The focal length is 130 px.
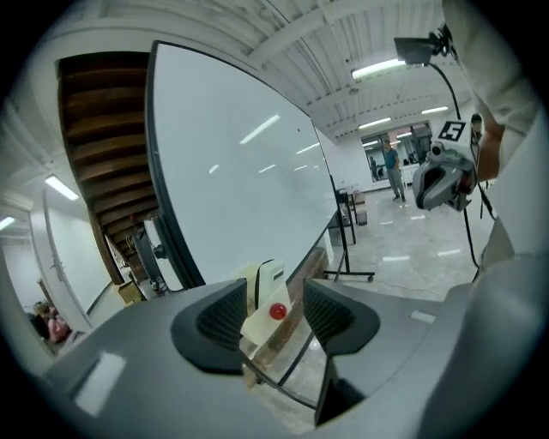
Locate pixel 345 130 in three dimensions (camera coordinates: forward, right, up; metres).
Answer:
(4.053, 2.681, 3.349)

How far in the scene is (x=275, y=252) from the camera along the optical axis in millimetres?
406

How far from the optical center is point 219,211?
0.899 ft

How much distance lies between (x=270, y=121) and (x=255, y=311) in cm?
65.5

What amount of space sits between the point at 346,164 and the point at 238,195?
19.437 feet

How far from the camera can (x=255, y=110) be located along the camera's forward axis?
417 millimetres

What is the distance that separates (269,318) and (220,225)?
213 millimetres

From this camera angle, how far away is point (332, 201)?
1.03 metres

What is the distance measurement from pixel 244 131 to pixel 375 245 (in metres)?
2.20

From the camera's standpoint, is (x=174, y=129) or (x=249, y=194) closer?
(x=174, y=129)

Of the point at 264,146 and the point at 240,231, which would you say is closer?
the point at 240,231

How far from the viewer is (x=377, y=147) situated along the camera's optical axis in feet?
13.28

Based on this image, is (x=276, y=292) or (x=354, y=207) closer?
(x=276, y=292)

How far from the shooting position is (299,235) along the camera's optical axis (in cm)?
53.6

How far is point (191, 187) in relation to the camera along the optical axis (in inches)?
9.05

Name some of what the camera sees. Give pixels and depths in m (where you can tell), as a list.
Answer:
- box (262, 302): 0.208 m
- person (389, 167)

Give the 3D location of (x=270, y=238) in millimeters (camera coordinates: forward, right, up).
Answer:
(396, -14, -64)

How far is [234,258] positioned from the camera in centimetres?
29.0
